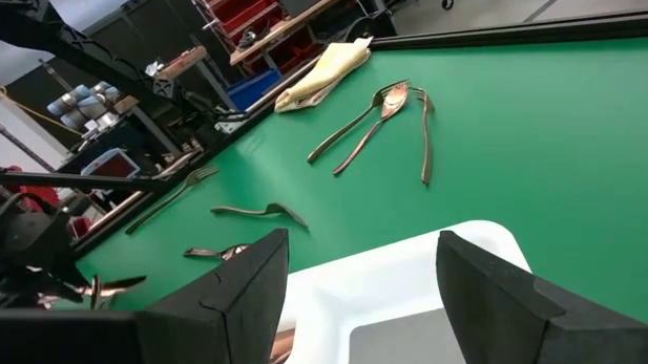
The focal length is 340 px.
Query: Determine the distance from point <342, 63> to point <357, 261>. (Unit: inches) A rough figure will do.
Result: 21
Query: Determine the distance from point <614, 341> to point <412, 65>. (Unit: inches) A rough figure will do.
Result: 21
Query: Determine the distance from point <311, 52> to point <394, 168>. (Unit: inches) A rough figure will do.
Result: 132
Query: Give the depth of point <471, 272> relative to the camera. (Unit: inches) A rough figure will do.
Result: 3
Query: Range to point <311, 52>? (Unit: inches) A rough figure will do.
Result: 136
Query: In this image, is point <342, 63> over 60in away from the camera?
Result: no
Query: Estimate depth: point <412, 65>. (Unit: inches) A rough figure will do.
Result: 21
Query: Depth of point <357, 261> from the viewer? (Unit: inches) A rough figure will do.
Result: 8
